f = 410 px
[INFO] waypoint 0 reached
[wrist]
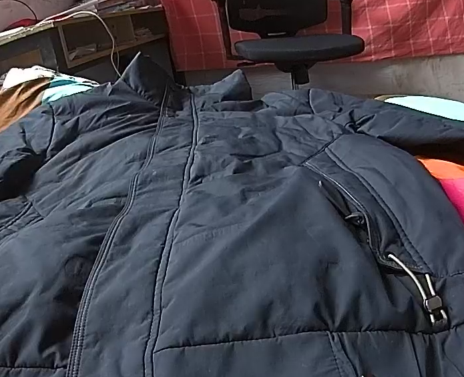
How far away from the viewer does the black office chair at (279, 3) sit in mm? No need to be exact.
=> 1688mm.
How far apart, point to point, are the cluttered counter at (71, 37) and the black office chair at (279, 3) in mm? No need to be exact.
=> 943mm.
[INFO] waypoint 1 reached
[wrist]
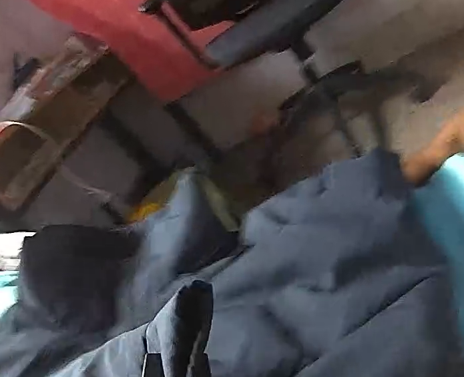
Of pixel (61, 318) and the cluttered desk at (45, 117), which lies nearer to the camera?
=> Pixel (61, 318).
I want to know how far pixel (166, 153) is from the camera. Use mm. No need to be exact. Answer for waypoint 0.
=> 465mm.
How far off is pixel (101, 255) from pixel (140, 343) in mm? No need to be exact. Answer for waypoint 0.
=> 97mm.
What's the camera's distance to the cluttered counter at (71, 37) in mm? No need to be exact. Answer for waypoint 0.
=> 1154mm.
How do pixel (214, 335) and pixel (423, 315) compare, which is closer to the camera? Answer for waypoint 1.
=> Pixel (423, 315).
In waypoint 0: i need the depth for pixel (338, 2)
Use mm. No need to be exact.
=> 1709mm.
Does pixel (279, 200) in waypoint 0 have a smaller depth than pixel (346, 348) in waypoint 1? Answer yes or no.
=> No.
